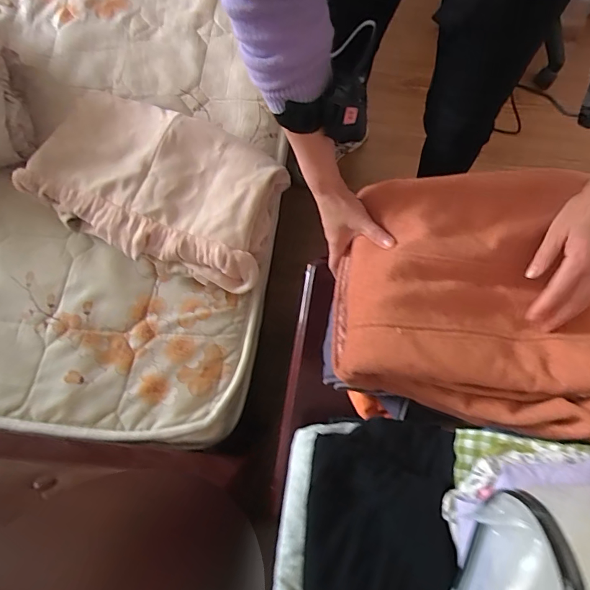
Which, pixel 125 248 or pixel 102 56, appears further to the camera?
pixel 102 56

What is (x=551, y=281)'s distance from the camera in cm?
46.0

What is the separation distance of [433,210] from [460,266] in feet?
0.26

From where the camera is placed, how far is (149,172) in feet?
2.45

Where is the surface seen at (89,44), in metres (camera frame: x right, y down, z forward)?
(-0.421, -0.520, 0.886)

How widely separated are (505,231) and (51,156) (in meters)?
0.75

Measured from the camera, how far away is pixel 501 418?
464 mm

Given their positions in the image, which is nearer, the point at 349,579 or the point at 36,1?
the point at 349,579

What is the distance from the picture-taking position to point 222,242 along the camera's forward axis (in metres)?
0.70

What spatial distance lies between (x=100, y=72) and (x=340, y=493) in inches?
34.78

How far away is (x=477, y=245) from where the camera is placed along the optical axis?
49.1 cm

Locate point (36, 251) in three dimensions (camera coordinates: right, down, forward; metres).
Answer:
(-0.462, -0.082, 0.809)

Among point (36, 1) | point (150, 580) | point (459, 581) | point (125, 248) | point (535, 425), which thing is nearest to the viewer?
point (459, 581)

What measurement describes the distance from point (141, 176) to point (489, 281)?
586mm

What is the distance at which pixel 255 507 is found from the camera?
949 millimetres

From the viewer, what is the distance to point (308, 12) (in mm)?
379

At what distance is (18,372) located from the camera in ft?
2.49

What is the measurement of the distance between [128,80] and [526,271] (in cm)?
82.7

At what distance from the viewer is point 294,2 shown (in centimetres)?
36.6

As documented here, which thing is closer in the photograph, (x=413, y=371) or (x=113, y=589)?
(x=413, y=371)

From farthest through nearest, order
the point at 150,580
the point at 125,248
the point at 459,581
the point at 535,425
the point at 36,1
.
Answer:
1. the point at 36,1
2. the point at 150,580
3. the point at 125,248
4. the point at 535,425
5. the point at 459,581

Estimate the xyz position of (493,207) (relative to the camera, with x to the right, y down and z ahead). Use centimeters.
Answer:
(25.1, -11.1, 51.4)

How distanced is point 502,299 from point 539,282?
0.05 metres
